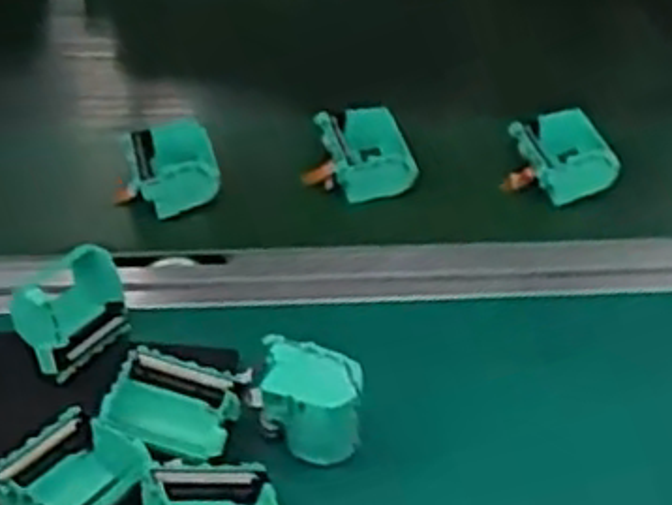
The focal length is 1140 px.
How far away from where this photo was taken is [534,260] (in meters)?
0.807

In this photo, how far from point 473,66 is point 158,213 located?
52.6 cm

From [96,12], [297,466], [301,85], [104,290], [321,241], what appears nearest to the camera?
[297,466]

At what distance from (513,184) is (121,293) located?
1.015ft

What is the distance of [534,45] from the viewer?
1206mm

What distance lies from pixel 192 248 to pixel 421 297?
0.174 metres

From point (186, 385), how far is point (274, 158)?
10.19 inches

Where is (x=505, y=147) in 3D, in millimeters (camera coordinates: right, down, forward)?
(129, -80, 877)

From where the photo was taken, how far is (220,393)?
25.65 inches

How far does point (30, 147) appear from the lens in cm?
89.3

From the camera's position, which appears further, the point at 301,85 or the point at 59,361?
the point at 301,85

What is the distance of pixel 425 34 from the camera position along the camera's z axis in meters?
1.205

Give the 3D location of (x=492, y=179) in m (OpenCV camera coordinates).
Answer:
(0.117, -0.054, 0.856)

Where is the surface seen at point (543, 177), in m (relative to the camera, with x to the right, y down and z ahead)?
(0.153, -0.055, 0.848)

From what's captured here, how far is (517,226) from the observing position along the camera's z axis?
0.866m

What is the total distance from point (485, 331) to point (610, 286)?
0.340 feet

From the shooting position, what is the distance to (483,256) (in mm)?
805

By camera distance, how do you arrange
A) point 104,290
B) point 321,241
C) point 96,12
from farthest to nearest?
point 96,12
point 321,241
point 104,290

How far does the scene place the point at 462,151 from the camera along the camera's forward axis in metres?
0.891

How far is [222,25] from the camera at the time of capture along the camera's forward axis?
1153 millimetres

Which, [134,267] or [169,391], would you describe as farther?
[134,267]

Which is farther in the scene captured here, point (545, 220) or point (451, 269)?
point (545, 220)

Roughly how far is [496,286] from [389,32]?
19.38 inches
